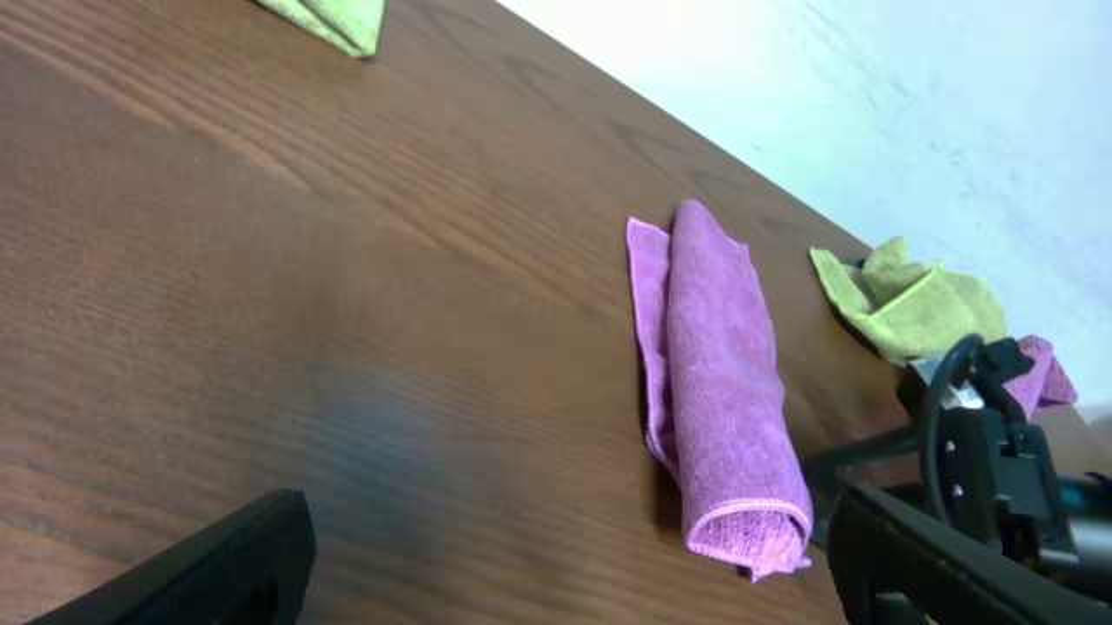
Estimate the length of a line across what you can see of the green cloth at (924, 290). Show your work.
Physical size ≈ 14.8 cm
Edge pixels: (837, 310), (975, 279)
Size in pixels = √((975 − 837)² + (310 − 279)²) = 141 px
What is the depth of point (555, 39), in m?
0.575
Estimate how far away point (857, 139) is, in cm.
67.6
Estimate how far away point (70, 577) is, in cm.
15.7
